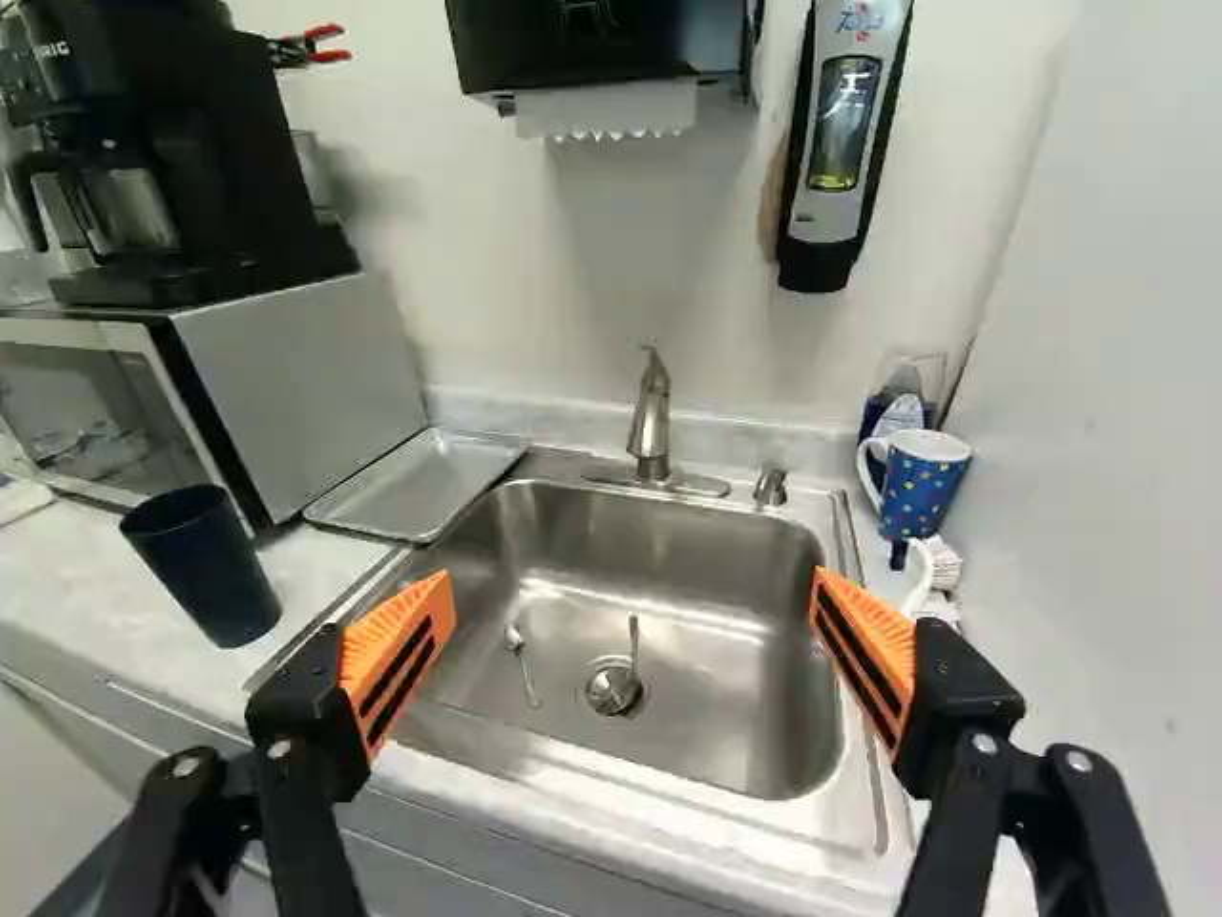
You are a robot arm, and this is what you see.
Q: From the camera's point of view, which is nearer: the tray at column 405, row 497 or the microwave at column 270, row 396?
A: the microwave
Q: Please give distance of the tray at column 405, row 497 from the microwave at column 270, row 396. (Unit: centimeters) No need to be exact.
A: approx. 22cm
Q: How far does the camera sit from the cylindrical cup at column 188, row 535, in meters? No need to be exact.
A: approx. 0.41m
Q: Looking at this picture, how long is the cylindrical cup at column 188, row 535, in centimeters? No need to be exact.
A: approx. 18cm
